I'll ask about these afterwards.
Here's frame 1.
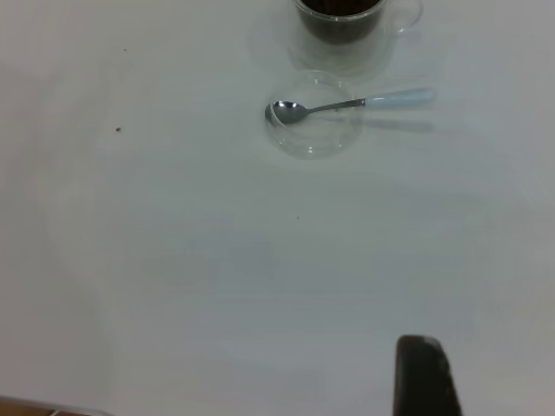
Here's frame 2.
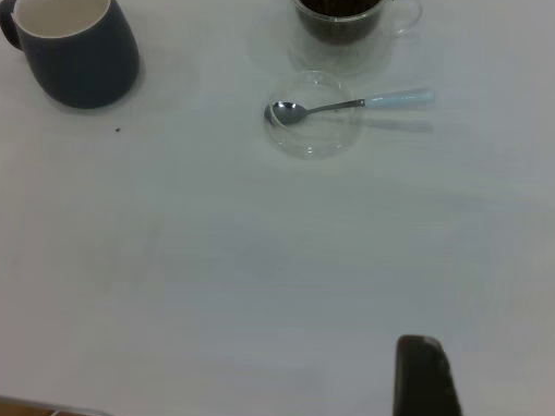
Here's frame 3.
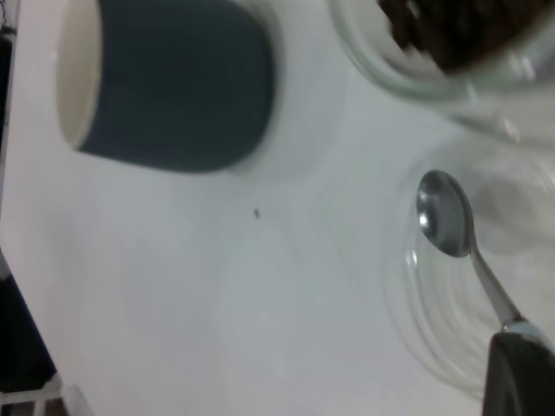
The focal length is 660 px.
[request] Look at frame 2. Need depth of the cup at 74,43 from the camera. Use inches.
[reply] 21.1 inches
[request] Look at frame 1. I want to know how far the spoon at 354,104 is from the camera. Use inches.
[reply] 23.5 inches
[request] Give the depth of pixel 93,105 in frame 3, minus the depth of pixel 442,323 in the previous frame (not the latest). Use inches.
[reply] -7.7 inches
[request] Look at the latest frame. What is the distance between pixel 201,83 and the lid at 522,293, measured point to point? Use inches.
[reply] 6.8 inches
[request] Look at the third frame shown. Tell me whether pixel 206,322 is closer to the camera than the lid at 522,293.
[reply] no
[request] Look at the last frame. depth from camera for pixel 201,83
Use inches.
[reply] 12.1 inches
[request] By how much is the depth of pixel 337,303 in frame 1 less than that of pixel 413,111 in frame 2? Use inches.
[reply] 3.5 inches
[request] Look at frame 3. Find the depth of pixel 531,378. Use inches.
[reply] 4.1 inches
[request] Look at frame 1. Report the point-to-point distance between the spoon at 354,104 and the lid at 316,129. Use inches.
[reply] 1.7 inches
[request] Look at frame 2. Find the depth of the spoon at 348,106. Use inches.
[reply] 23.5 inches
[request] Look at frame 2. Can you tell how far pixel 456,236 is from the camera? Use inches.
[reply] 20.5 inches
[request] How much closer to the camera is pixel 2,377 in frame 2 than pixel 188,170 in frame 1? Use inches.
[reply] 3.2 inches
